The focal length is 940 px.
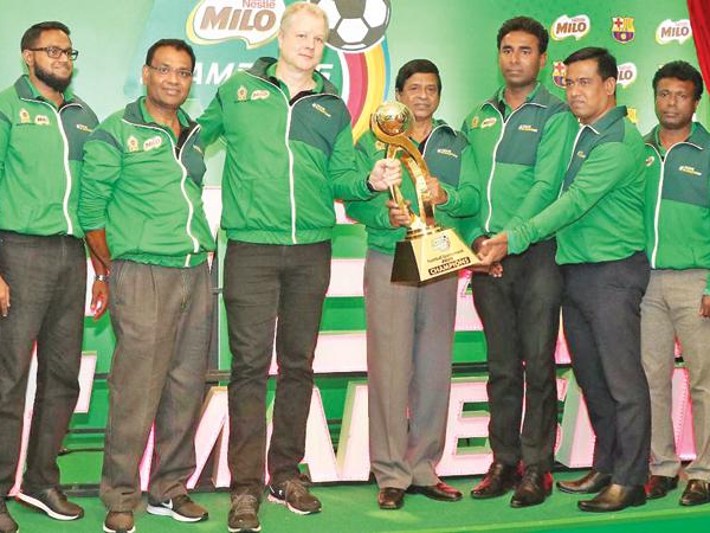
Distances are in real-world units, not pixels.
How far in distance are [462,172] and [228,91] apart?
1.01 meters

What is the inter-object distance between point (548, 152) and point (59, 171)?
1.93 metres

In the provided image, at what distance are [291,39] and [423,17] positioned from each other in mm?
1348

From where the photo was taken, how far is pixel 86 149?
347 centimetres

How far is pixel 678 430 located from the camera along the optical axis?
4635 mm

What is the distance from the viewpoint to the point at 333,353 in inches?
175

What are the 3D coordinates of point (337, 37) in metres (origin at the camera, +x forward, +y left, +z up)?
(4.62, 0.08, 1.13)

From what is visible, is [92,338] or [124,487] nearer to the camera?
[124,487]

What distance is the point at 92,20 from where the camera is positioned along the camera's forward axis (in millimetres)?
4367

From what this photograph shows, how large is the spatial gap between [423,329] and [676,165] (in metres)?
1.30

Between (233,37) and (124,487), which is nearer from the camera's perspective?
(124,487)

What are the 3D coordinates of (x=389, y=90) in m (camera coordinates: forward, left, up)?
(4.70, -0.17, 0.88)

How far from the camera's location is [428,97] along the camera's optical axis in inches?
152

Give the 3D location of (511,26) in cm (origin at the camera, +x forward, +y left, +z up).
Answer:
(394, -66, 100)

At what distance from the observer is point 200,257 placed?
3642 mm

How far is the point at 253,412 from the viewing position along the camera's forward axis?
11.9ft

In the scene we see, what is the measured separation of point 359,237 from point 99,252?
5.06 feet

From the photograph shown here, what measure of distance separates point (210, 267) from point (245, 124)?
2.16 ft

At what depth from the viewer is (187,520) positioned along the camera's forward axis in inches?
143

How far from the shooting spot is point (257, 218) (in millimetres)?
3579

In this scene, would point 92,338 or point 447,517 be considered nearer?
point 447,517
